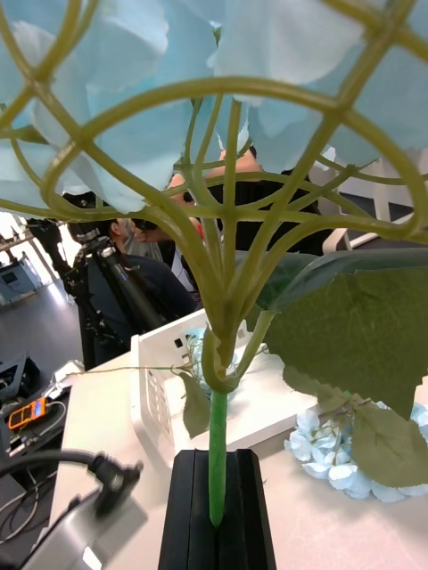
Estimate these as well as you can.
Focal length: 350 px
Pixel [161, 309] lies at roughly 1.143 meters from the camera.
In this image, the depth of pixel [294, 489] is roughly 0.454 meters.
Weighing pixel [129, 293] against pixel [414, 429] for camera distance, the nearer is pixel [414, 429].
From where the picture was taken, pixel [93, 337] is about 1.087 meters away.
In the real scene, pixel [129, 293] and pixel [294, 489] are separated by 0.761 meters, point to point.
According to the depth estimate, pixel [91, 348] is 1.107 meters from the camera.
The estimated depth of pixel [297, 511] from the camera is 0.430 meters.
